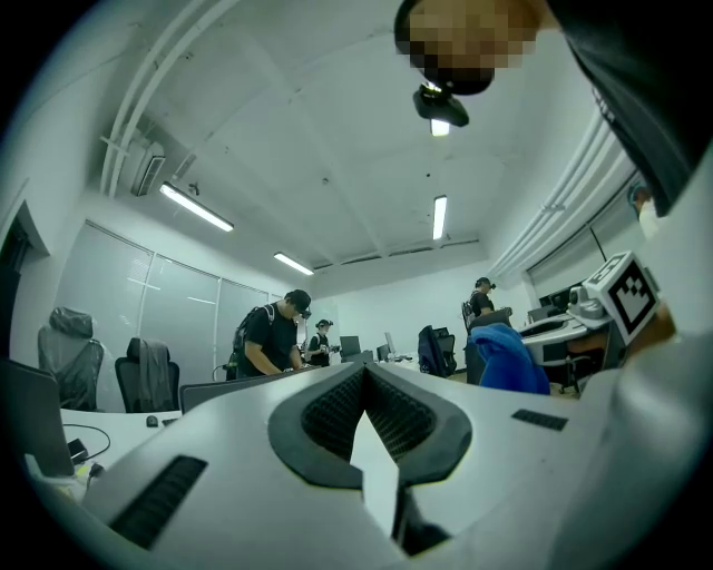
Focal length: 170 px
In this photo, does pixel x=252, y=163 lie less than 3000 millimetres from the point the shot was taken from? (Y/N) Y.
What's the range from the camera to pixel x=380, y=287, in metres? Around 4.292 metres.
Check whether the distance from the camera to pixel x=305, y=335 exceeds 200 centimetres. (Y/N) Y.
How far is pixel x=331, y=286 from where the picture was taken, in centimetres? Roughly 474.4 centimetres from the viewpoint.
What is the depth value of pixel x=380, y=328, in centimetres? I'd estimate 393.4 centimetres.
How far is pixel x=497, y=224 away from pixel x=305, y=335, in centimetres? roughly 526.4 centimetres
